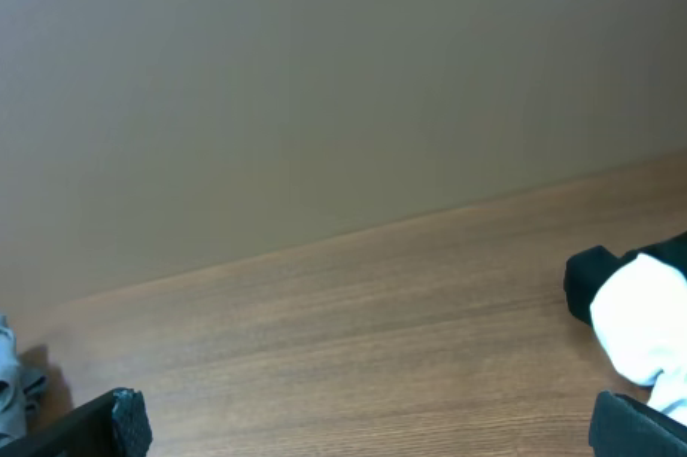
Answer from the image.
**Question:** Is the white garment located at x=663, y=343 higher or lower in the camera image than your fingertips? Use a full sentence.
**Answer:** In the camera image, the white garment located at x=663, y=343 appears higher than the fingertips.

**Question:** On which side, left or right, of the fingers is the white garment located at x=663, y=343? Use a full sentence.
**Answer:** The white garment located at x=663, y=343 lies to the gripper's right.

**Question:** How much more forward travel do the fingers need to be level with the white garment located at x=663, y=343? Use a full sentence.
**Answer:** The fingertips would draw even with the white garment located at x=663, y=343 after a forward move of 0.165 m.

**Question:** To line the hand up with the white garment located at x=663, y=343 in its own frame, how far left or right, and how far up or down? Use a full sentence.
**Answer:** The sideways and vertical offset from the gripper's axis to the white garment located at x=663, y=343 is 0.176 m to the right and 0.107 m down.

